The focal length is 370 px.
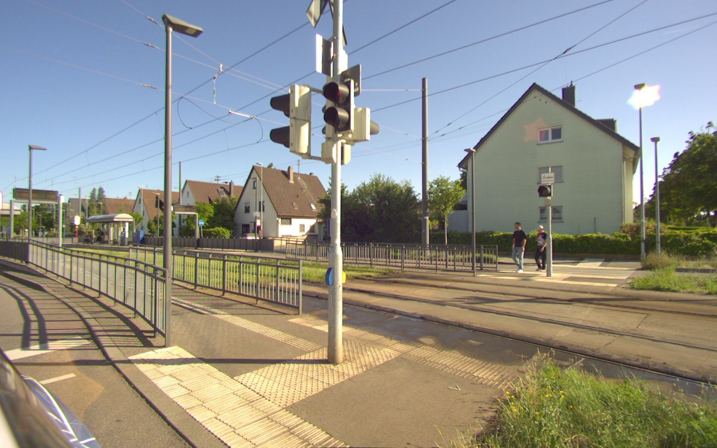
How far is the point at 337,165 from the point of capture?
4.18m

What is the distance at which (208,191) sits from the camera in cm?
6112

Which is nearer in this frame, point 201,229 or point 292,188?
point 201,229

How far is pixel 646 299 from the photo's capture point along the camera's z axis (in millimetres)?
7803

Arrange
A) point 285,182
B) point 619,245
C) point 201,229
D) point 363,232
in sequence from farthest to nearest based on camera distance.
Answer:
1. point 285,182
2. point 201,229
3. point 363,232
4. point 619,245

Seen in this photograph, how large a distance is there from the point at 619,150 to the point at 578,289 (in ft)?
64.6

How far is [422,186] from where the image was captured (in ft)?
76.1

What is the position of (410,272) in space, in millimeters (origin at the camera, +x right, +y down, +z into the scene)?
(2105, 1769, 13547)

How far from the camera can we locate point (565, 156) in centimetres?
2589

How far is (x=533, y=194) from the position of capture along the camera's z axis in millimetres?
27022

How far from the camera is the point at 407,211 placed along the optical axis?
29.2 metres

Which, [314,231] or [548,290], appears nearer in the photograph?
[548,290]

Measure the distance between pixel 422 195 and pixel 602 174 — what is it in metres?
12.3

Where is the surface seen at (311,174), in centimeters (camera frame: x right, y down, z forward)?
(-638, -722, 5675)

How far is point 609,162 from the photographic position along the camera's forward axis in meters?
24.4

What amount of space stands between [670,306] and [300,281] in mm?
8651

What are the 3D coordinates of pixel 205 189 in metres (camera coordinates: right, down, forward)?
(-24.13, -5.23, 60.99)

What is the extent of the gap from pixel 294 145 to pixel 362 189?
26.8 metres

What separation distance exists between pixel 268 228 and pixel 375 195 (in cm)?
2170

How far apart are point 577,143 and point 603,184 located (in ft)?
10.5

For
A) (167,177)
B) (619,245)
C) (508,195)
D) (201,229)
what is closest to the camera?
(167,177)

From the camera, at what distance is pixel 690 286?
9062mm

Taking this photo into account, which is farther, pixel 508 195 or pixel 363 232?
pixel 363 232
